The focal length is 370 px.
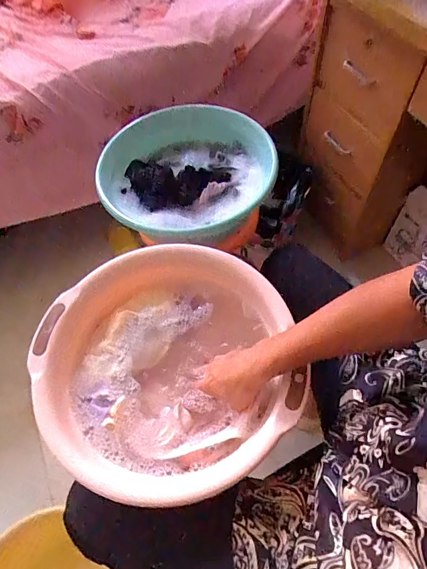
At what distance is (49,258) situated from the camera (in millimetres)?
1271

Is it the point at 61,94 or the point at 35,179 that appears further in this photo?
the point at 35,179

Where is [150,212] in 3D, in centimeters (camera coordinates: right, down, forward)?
(-12.1, -13.7, 71.2)

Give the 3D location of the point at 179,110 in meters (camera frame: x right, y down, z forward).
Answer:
(-0.073, -0.376, 0.808)

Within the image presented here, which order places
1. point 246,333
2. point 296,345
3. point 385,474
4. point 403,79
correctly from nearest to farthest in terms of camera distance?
1. point 385,474
2. point 296,345
3. point 246,333
4. point 403,79

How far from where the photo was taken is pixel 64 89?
0.900m

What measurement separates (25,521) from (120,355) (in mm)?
550

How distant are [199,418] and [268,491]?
131mm

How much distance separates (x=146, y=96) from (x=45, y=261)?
0.634 meters

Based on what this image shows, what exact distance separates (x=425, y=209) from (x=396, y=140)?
10.90 inches

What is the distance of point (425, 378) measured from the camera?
49.5cm

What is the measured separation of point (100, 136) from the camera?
1.009 meters

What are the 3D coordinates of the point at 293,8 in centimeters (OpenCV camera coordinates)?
(22.8, -78.8, 106.4)

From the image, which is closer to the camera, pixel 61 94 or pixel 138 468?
pixel 138 468

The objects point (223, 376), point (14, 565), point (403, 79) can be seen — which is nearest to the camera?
point (223, 376)

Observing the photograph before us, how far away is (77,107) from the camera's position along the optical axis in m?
0.939

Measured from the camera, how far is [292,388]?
0.483m

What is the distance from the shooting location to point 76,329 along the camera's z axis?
58.0 cm

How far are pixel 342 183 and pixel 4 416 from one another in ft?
4.390

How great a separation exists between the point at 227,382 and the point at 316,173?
93.0cm

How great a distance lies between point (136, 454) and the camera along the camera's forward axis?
19.96 inches

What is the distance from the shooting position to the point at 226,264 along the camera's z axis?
1.970 ft

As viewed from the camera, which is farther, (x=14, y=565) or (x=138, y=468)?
(x=14, y=565)
